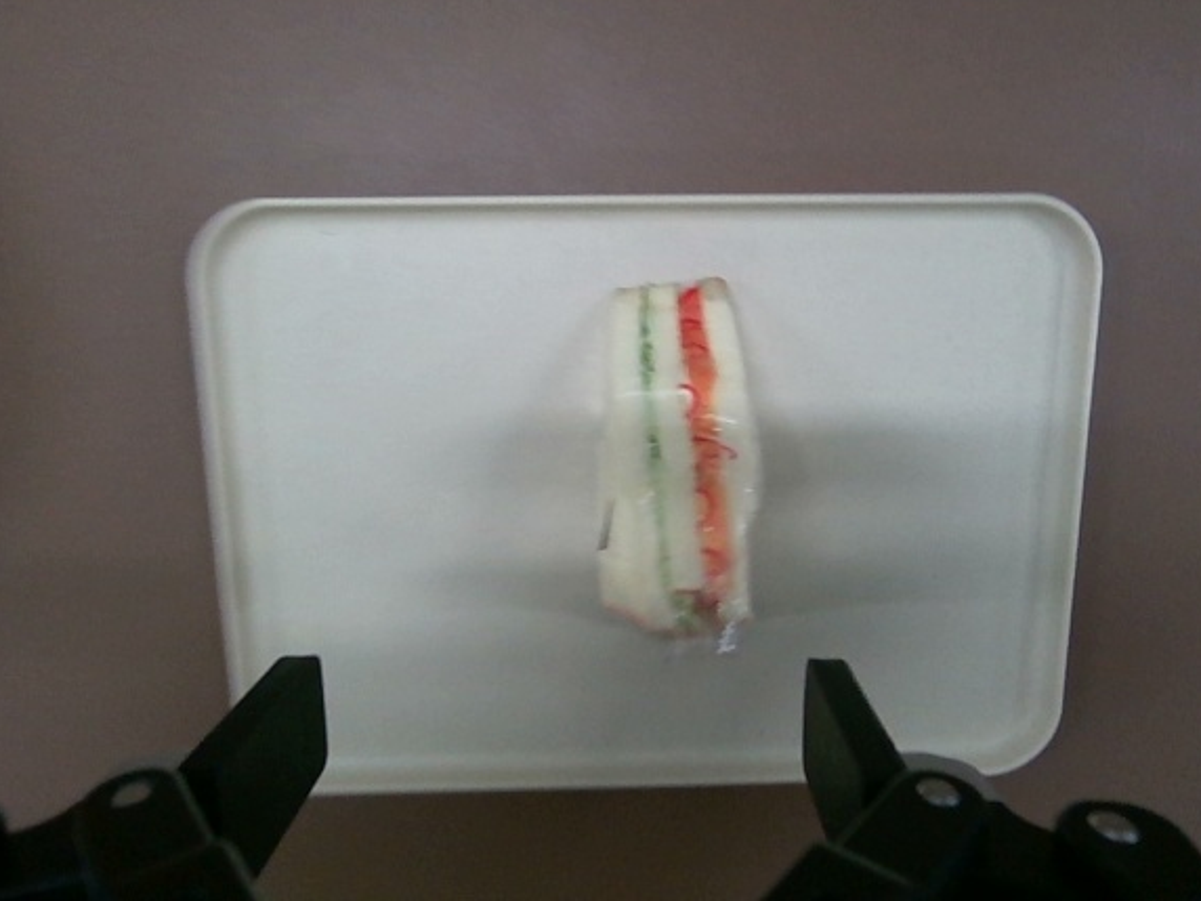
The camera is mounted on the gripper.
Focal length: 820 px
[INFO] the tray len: 38.1 centimeters
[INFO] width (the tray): 26.6 centimeters
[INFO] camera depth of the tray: 34.2 centimeters
